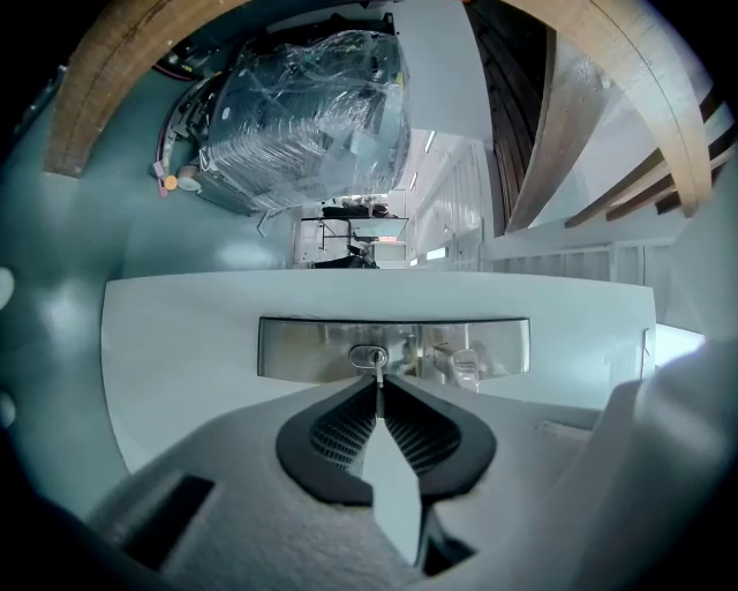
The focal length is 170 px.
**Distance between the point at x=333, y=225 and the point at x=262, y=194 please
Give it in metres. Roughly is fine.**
2.95

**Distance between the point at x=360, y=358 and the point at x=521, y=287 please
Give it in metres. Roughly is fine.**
0.20

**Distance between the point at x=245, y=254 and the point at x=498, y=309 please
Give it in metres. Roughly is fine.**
1.64

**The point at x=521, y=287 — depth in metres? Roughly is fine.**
0.17

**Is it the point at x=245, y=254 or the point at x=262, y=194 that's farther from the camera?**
point at x=245, y=254

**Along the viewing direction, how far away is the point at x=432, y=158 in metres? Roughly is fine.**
3.11

